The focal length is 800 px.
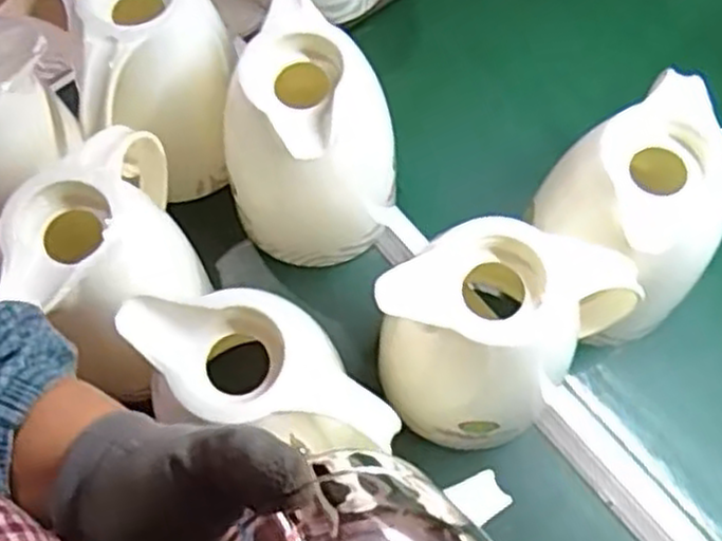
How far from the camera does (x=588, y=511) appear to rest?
641mm

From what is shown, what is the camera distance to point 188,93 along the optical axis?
659 millimetres

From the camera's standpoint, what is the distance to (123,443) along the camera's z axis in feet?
1.158

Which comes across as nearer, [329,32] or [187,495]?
[187,495]

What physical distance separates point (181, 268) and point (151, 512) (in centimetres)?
33.0

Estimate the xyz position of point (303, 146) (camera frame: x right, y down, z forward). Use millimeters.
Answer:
(-39, -84, 547)

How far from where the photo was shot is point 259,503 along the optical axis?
319 mm

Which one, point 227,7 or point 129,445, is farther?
point 227,7

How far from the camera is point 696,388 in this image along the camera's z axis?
73.0cm

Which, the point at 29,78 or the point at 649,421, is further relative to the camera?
the point at 649,421

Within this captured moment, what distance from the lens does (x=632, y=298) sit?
58.8cm

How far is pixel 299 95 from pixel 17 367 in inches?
12.58

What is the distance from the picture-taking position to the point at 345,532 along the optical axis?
0.980 feet

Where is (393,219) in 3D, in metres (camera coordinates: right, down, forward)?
(0.030, -0.047, 0.745)

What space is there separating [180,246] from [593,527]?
400mm

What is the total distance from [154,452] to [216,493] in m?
0.038

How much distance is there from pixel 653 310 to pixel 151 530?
46.7 centimetres

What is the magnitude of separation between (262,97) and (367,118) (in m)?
0.088

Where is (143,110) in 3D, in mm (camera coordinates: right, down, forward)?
(-176, -129, 644)

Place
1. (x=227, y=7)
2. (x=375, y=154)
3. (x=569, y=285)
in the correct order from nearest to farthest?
(x=569, y=285)
(x=375, y=154)
(x=227, y=7)

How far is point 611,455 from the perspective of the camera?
0.662 m

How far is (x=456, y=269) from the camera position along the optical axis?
1.744 ft

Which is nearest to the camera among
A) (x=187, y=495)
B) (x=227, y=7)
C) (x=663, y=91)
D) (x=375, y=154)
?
(x=187, y=495)
